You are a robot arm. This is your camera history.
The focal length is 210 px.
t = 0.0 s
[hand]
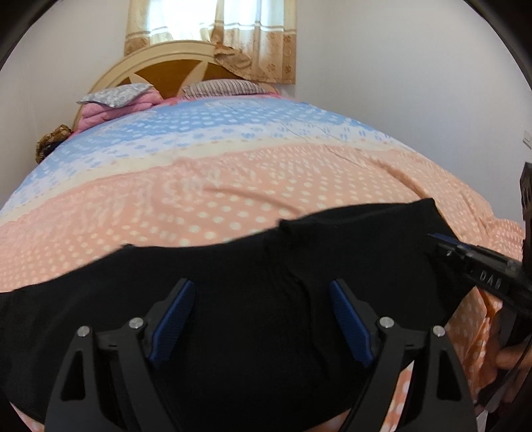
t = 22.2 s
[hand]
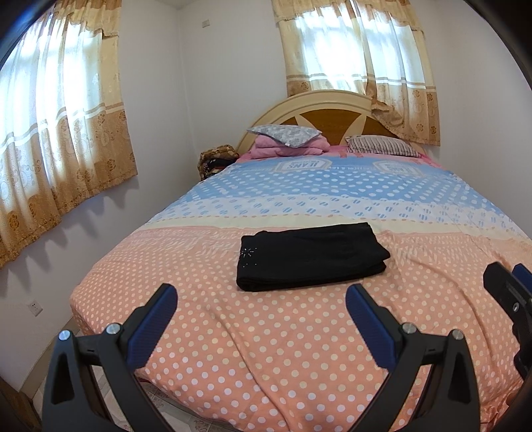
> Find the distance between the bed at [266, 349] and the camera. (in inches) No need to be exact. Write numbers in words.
Nine inches.
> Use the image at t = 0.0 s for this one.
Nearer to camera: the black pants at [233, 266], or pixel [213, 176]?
The black pants at [233, 266].
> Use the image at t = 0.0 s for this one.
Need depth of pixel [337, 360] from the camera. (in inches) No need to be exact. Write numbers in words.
Three inches.
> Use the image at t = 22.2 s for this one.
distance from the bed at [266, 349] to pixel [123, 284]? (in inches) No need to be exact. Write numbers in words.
Thirteen inches.
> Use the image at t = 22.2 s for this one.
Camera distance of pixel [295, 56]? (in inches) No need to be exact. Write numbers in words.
Fifty-two inches.
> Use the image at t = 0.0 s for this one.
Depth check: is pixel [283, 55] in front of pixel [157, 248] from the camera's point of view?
Nope.
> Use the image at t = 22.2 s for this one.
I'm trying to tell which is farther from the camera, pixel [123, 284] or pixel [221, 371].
Pixel [123, 284].
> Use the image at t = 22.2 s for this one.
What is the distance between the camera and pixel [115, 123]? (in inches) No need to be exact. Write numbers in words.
Thirty-nine inches.
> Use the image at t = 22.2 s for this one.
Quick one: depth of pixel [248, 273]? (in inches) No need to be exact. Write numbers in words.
Thirteen inches.
